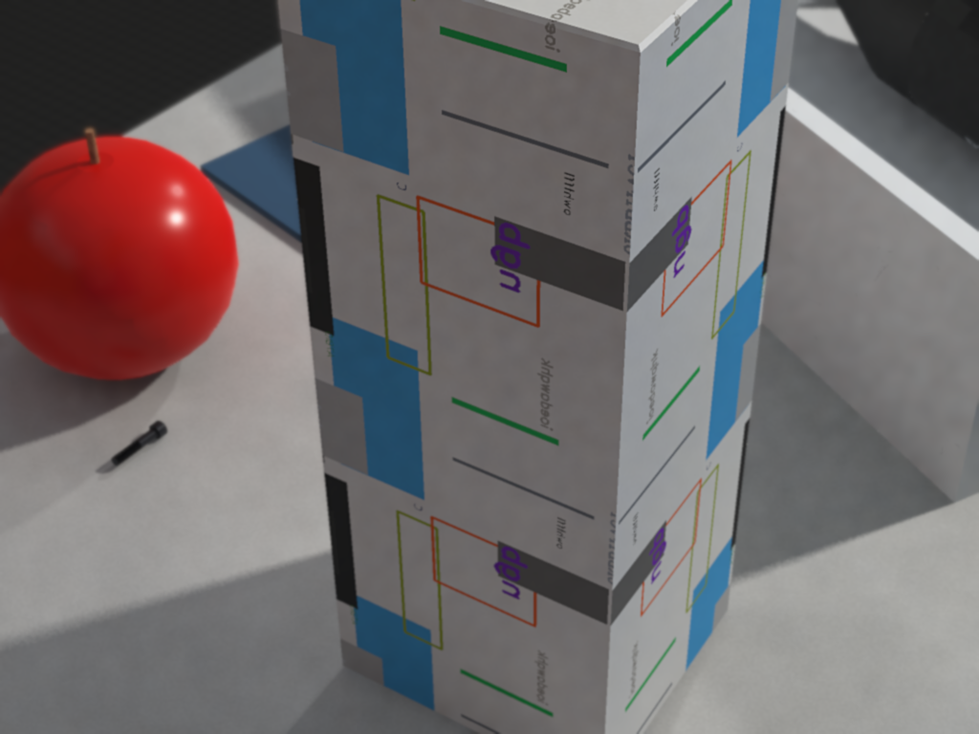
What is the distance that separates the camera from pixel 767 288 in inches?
20.36

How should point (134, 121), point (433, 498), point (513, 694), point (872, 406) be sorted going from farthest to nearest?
point (134, 121) → point (872, 406) → point (513, 694) → point (433, 498)

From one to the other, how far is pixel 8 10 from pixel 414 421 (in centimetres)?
193.6

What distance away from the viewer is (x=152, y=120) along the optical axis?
619 mm

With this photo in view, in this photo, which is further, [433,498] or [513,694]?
[513,694]

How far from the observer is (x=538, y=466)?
1.119 ft

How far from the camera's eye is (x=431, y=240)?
321 mm

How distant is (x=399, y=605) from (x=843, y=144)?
17.7cm

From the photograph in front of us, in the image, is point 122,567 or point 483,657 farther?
point 122,567

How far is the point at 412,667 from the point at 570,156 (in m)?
0.16

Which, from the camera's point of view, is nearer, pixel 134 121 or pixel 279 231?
pixel 279 231

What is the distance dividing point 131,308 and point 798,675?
20.1cm

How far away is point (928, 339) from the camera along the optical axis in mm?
453

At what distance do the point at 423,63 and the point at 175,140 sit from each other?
32.8 centimetres

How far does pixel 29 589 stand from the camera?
44.5cm

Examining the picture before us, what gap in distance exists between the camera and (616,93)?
27.8 cm

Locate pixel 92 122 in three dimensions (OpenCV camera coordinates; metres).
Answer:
(-0.446, -0.274, 1.942)

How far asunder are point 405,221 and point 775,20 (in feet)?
0.26

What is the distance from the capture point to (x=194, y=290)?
478 millimetres

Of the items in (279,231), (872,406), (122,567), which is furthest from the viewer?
(279,231)

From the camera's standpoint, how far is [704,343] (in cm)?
34.8

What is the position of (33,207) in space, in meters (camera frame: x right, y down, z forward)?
(-0.124, -0.043, 0.471)

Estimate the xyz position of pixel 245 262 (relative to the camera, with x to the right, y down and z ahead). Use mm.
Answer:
(-78, -33, 553)
